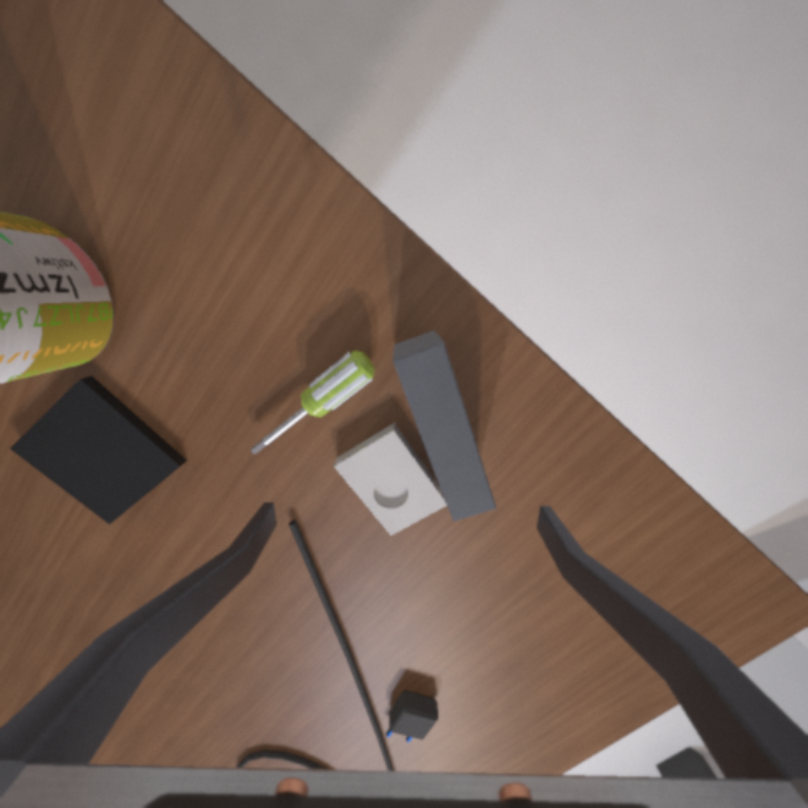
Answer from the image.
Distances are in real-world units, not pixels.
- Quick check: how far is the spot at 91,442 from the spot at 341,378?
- 15.7 centimeters
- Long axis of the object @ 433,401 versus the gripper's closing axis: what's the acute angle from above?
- 70°
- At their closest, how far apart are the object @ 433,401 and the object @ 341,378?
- 1.4 centimeters
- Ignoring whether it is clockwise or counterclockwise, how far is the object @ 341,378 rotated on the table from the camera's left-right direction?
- 38°
